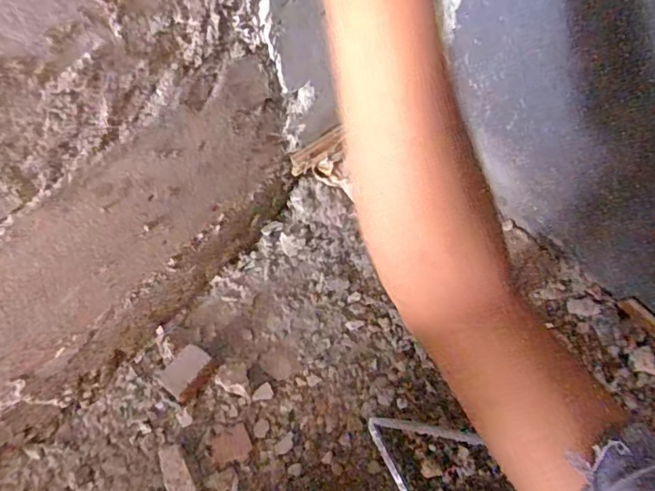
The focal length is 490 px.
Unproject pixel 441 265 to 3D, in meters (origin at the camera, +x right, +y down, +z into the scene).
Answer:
(0.066, 0.011, 0.278)

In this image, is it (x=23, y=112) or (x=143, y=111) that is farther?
(x=143, y=111)

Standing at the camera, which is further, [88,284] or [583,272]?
[583,272]

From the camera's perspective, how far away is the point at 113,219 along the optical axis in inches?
17.33

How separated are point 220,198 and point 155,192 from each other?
0.10m

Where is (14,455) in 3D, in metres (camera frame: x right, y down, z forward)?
(-0.390, 0.262, 0.612)

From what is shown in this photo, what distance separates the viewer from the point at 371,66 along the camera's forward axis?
0.23m

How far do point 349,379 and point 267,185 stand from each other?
283mm

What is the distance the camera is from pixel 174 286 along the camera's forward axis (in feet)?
2.03

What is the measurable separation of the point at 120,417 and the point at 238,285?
0.23 m

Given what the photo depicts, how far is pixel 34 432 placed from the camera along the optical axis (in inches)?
24.55

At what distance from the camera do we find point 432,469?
24.22 inches

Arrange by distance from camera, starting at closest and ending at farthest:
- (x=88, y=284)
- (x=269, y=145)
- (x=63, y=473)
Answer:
(x=88, y=284)
(x=269, y=145)
(x=63, y=473)

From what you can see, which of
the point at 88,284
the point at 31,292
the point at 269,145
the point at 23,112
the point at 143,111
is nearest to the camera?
the point at 23,112

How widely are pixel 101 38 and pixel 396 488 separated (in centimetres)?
57.9

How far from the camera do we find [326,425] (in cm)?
64.6

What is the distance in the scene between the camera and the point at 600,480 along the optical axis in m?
0.23

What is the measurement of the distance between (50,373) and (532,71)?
610mm

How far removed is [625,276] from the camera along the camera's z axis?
0.62 metres

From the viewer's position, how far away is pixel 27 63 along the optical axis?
293 millimetres

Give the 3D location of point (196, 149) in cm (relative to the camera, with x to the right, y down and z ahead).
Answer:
(-12.2, -8.9, 46.0)

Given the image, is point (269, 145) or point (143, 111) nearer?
point (143, 111)

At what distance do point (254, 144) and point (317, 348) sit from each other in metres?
0.30
